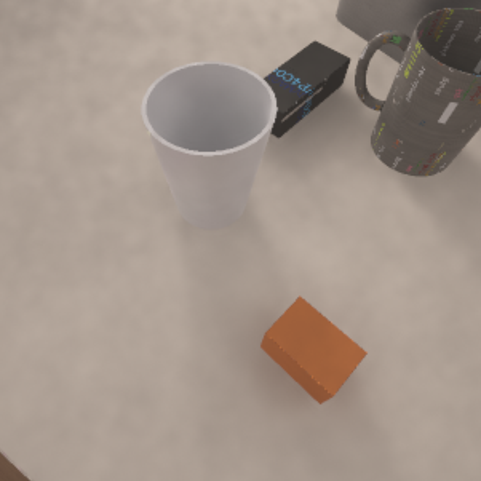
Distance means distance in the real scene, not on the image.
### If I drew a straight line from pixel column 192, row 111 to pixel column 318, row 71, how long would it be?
0.161m

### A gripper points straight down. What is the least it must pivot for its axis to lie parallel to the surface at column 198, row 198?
7°

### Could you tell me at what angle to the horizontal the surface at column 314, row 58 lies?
0°

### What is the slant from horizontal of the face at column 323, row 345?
0°

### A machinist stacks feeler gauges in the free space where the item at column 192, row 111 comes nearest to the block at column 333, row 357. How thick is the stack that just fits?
0.085m

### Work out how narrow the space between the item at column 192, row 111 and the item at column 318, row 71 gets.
0.063m

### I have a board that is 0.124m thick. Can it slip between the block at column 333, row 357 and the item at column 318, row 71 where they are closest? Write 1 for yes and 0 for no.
1

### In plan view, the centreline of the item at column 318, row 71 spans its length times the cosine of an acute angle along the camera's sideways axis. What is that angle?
48°

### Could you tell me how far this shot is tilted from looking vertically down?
29°

